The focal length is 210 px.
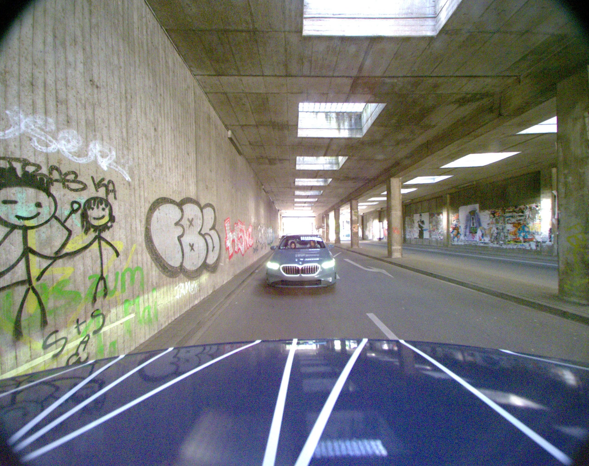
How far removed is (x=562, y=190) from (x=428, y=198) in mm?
18419

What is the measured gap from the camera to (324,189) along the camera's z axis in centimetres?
1541

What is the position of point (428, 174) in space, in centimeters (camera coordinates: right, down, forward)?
(766, -350, 1198)

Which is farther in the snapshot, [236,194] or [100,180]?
[236,194]

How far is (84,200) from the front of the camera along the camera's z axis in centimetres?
214

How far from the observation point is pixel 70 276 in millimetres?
1983

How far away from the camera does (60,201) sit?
1.90 metres

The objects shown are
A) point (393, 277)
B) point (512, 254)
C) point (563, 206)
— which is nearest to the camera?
point (563, 206)

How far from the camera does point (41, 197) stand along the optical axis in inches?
69.2

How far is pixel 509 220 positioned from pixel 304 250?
538 inches

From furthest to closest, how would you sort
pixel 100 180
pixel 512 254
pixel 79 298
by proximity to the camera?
1. pixel 512 254
2. pixel 100 180
3. pixel 79 298

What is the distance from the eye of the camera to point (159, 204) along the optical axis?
3.33 metres

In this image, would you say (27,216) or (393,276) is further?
(393,276)

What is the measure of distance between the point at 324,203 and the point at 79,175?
21908 mm

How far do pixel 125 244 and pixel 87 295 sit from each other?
2.31 feet

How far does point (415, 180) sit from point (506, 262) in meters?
7.26

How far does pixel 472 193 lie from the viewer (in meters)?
15.4

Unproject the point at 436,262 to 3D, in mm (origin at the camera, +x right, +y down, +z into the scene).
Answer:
(6818, 1334, 10036)

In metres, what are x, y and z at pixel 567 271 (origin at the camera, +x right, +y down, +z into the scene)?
(4.94, 0.65, 3.76)

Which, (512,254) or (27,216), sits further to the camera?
(512,254)

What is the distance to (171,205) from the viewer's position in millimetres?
3642

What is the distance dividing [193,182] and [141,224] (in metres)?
1.76

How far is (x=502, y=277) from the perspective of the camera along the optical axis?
681 centimetres
